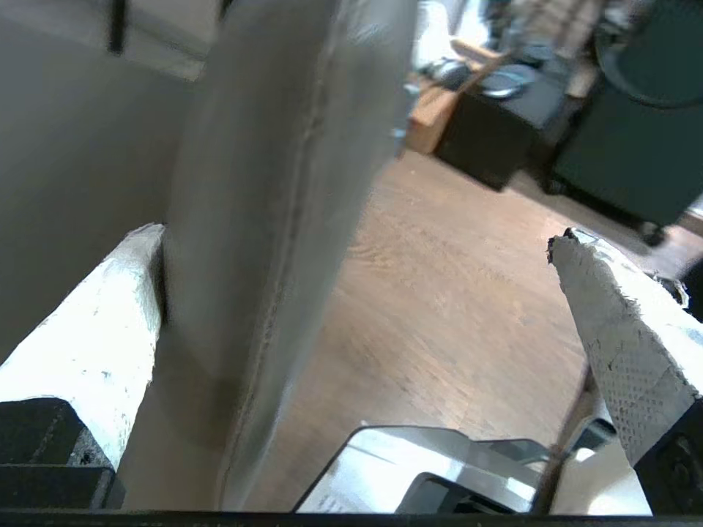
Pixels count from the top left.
Is pixel 556,348 less than 0.7 meters out from the lens? Answer yes or no. no
Is pixel 482,359 less than 0.5 meters out from the lens? Answer yes or no. no
Is pixel 643,368 less than 0.23 meters out from the lens? Answer yes or no. yes
Is pixel 584,125 less than 3 meters out from the lens? Answer yes or no. yes
Is pixel 508,52 less than 1.3 meters out from the lens? Answer yes or no. no
Is pixel 570,342 less than 3 meters out from the lens? Answer yes or no. yes
depth of pixel 422,206
[meters] 1.38 meters
